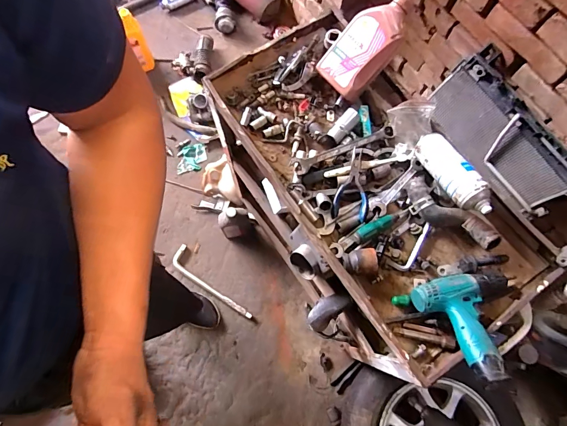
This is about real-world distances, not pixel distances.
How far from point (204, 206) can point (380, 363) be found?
939 millimetres

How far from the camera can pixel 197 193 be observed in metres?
1.499

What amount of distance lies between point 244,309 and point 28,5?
125.2 cm

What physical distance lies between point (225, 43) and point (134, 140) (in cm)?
157.7

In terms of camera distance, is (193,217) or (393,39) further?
(193,217)

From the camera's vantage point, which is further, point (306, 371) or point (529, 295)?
point (306, 371)

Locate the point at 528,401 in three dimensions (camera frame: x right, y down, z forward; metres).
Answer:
(0.830, 0.640, 1.217)

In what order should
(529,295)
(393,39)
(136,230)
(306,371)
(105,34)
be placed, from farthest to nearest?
(306,371)
(393,39)
(529,295)
(136,230)
(105,34)

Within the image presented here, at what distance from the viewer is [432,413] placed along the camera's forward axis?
3.514 feet

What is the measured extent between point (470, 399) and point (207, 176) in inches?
47.94

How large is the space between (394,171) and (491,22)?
1.603 feet

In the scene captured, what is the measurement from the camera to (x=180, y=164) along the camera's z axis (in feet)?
5.084

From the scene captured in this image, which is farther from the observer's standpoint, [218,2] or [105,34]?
[218,2]

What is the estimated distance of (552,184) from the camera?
0.917m

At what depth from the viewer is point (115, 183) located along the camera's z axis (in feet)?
1.171

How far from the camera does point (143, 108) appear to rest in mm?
361

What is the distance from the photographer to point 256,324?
1333mm

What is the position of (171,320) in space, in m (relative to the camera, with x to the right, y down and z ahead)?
(-0.284, 0.272, 0.907)

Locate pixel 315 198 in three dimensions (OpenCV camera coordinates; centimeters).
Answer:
(6.7, -3.0, 73.9)

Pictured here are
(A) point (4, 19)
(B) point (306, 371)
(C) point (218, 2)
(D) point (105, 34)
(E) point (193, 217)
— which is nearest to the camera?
(A) point (4, 19)

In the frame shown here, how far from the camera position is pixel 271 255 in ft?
4.630

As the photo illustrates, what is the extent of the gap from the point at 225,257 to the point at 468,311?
97.8 cm

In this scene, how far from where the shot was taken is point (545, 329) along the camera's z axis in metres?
1.107
